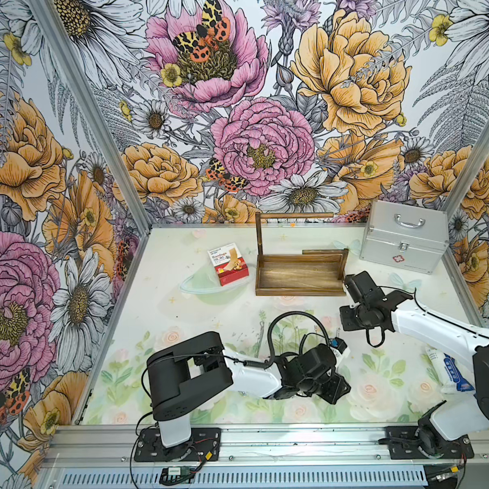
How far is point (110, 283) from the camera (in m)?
1.030
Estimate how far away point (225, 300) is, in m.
1.027
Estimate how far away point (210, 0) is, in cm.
73.2
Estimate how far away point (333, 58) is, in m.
0.819
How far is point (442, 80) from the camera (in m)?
0.866
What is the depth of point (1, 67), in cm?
62.6
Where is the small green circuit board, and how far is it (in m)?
(170, 470), 0.727 m
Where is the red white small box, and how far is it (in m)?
(230, 267), 1.057 m
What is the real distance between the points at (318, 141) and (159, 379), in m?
0.827
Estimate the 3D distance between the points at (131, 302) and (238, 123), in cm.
67.6
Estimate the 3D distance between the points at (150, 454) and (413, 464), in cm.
62.2
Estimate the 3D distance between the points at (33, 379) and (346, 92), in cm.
108.0
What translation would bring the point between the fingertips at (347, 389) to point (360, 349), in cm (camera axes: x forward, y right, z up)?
10.6, 6.0, 7.3
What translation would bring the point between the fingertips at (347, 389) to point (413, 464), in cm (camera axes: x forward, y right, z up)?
-8.7, 13.5, -13.8
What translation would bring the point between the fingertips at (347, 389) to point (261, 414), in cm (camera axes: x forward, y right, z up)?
-1.1, -22.7, -5.9
